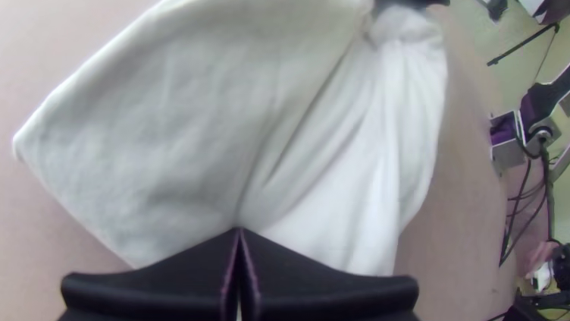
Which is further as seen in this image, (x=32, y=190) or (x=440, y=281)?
(x=440, y=281)

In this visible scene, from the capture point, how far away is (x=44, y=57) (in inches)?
3.24

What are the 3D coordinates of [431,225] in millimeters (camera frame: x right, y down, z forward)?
(119, 49, 181)

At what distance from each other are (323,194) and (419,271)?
10.8cm

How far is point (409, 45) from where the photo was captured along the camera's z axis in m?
0.199

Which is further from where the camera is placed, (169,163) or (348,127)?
(348,127)

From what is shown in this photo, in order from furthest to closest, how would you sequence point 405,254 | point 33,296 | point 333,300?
point 405,254 → point 33,296 → point 333,300

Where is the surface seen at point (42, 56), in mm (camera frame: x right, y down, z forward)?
(-120, -56, 82)

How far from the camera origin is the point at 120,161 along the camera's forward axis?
0.096 metres

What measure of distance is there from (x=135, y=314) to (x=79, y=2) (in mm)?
160

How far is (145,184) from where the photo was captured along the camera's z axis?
99mm

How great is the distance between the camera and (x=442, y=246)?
0.611ft

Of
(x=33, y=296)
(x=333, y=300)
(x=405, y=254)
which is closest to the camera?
(x=333, y=300)

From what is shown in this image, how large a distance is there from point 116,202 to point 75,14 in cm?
10.9

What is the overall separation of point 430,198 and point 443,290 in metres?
0.090

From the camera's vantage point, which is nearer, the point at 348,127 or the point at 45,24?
the point at 45,24

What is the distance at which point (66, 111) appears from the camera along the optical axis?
81 mm

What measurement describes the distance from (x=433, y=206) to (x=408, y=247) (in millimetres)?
46

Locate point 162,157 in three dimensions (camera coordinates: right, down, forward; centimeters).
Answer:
(-5.3, -0.2, 10.5)

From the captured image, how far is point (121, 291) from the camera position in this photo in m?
0.033

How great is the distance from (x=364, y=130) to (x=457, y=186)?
12.9 cm

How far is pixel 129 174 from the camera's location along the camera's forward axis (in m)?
0.097

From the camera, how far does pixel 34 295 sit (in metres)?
0.064
